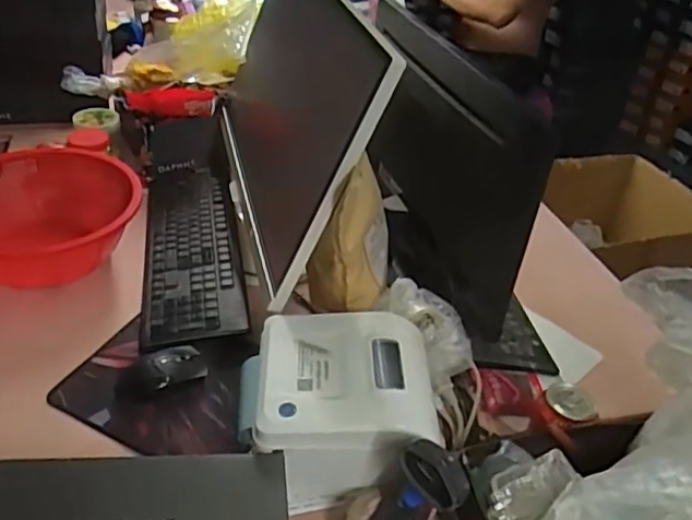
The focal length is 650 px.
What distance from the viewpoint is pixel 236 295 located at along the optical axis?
0.926m

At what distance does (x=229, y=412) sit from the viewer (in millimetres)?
806

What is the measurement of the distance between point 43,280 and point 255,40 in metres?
0.632

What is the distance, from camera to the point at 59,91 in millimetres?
1208

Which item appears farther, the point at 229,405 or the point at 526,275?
the point at 526,275

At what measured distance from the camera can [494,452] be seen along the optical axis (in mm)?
661

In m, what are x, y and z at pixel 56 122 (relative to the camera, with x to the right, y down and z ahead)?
(-0.585, -0.277, 1.267)

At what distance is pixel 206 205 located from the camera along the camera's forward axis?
1.085 m

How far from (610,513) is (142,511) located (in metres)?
0.394

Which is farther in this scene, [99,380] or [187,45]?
[187,45]

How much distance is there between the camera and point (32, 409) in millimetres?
762

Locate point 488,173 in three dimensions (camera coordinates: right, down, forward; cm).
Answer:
(17.3, -10.7, 80.8)

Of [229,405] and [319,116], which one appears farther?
[319,116]

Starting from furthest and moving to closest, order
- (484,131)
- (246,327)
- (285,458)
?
(246,327) > (484,131) > (285,458)

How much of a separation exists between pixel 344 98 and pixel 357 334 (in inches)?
21.01

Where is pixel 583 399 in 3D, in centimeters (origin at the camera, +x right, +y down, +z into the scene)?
(25.5, 15.0, 73.0)

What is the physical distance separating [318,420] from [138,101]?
2.341 ft

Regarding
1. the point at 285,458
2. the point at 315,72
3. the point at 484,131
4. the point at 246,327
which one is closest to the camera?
the point at 285,458

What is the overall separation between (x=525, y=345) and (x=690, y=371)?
0.269 meters

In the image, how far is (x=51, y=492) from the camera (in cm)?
57.9

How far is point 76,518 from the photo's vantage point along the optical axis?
56.8 cm

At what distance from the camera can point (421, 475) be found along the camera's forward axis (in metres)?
0.603

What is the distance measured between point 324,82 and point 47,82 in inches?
20.90
